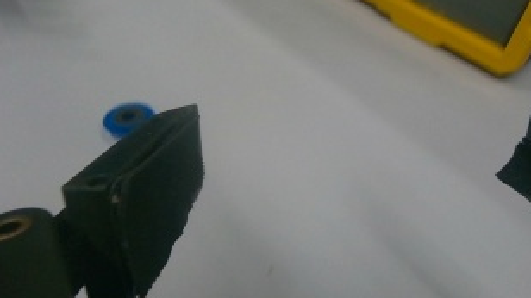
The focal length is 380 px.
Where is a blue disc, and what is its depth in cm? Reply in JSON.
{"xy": [124, 117], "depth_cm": 22.8}
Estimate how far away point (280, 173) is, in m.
0.221
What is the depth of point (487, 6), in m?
0.325
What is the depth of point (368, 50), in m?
0.342
